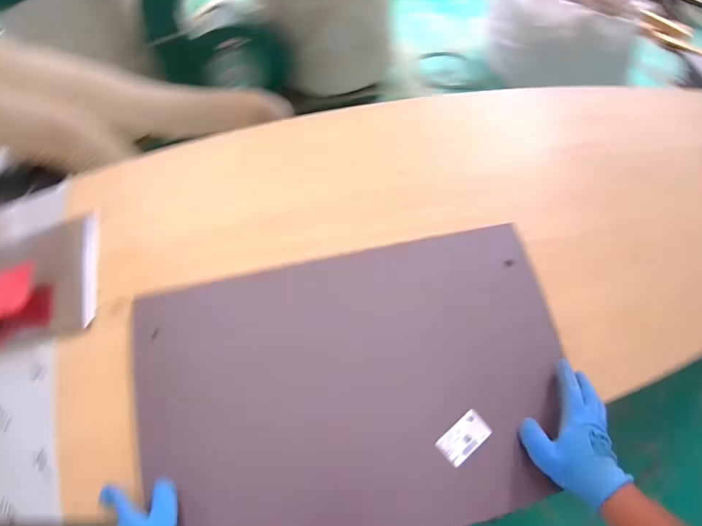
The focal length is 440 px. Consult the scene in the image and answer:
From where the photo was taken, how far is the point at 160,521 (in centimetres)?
38.8

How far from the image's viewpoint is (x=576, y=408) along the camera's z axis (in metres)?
0.453

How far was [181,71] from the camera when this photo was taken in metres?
1.504

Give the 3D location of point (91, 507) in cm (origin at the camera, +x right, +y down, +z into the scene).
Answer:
(-32.8, 31.7, 43.6)

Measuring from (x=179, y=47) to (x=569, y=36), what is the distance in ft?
6.042

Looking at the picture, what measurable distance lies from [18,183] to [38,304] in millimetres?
413

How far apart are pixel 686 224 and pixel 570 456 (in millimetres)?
512

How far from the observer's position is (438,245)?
61.3 centimetres

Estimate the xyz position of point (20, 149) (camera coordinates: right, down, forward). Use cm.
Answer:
(-66.9, -25.3, 70.9)

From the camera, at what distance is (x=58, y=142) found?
0.756m

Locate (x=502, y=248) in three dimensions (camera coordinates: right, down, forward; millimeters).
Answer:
(217, -22, 607)

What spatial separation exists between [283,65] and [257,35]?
18.3 centimetres

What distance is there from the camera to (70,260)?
60.6cm

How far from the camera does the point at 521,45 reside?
6.673 ft

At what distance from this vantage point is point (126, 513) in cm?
39.2

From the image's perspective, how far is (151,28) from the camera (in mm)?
1367

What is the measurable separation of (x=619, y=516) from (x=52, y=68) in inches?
44.28

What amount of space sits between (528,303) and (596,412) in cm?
18.1
